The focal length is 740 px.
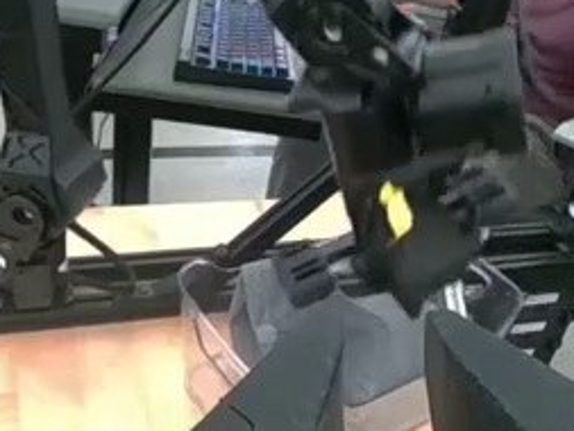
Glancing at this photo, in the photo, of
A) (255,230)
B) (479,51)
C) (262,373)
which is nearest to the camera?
(262,373)

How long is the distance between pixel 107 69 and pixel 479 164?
0.577m

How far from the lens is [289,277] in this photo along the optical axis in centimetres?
52.0

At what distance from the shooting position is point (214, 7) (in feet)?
3.503

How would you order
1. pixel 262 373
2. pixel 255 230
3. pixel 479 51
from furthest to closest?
pixel 255 230, pixel 479 51, pixel 262 373

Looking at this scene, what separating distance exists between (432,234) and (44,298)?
0.333 metres

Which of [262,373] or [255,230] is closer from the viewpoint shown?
[262,373]

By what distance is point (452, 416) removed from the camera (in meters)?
0.090

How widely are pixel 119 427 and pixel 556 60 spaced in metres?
1.184

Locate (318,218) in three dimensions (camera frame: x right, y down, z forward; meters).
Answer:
(0.034, 0.003, 0.785)

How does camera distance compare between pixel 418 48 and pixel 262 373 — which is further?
pixel 418 48

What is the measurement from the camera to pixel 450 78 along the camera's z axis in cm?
44.3

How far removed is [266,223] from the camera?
0.658 m

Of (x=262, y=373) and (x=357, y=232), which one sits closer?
(x=262, y=373)

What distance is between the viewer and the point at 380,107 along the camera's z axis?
45.8 cm

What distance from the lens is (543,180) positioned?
2.950 ft

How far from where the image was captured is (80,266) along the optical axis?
2.195ft

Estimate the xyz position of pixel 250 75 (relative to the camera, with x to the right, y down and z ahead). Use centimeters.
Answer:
(-4.5, -17.4, 91.2)

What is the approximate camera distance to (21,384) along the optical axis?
57.8cm

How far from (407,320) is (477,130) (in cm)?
19.6

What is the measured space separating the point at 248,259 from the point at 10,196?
20.6 cm

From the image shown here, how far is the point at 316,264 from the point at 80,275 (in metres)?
0.249

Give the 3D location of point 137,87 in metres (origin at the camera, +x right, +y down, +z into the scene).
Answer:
(-0.181, -0.156, 0.893)
